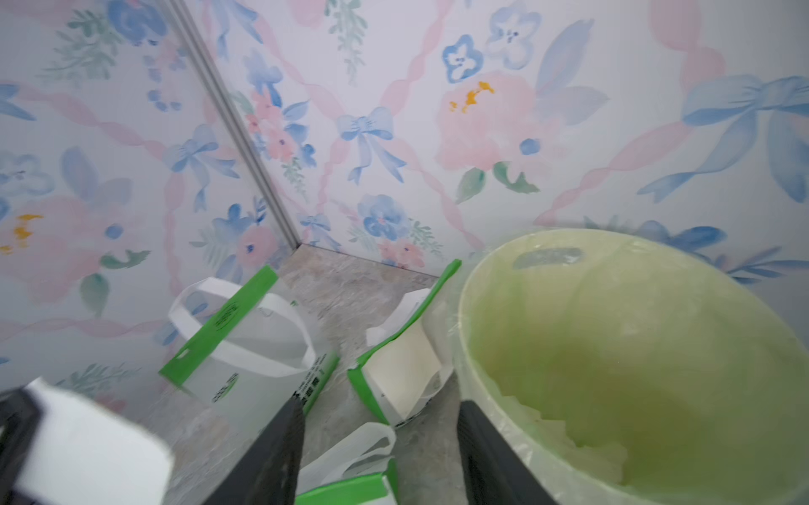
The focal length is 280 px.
**The green-and-white paper bag near <251, 358> is where the curled white slip near <97, 460> needs to go. Does it have to move closer to the camera or farther from the camera?
1. farther
2. closer**
1

**is the claw on the right of the green-and-white paper bag near <251, 358>?
1. No
2. Yes**
2

**In the camera view, which horizontal direction from the gripper is the curled white slip near <97, 460> in?
1. left
2. right**
1

**gripper needs to close in on the curled white slip near <97, 460> — up or down in the frame?
1. down
2. up**
1

